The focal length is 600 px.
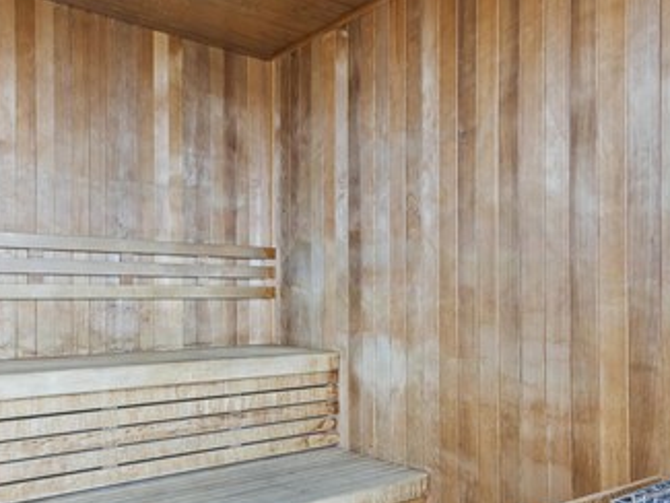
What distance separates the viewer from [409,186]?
271 centimetres

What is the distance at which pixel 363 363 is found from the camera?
2.83m

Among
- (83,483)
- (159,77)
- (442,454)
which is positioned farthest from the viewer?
(159,77)

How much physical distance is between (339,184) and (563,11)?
1109mm

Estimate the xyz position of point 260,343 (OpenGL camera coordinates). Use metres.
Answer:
(-0.42, -0.50, -3.26)

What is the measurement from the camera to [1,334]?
90.8 inches

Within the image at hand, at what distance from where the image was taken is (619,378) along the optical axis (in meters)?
2.10

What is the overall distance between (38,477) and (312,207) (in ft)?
6.04

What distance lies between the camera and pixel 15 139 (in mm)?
2430

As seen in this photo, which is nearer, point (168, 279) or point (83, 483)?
point (83, 483)

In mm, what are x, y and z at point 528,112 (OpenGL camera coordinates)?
(653, 481, -2386)

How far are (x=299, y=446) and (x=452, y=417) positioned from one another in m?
0.68

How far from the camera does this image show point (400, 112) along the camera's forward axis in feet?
9.10

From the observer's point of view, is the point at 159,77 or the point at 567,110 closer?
the point at 567,110

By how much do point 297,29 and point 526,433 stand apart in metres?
2.12

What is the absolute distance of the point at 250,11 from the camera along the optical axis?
288cm

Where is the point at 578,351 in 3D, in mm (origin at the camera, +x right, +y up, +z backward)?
(779, -342, -2194)

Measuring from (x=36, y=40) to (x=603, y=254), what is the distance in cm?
237

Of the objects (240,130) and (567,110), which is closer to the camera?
(567,110)

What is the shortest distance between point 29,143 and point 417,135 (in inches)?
65.4

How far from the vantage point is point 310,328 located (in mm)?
3111

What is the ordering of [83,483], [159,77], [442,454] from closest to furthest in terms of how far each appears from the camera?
[83,483], [442,454], [159,77]

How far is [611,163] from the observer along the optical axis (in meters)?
2.17
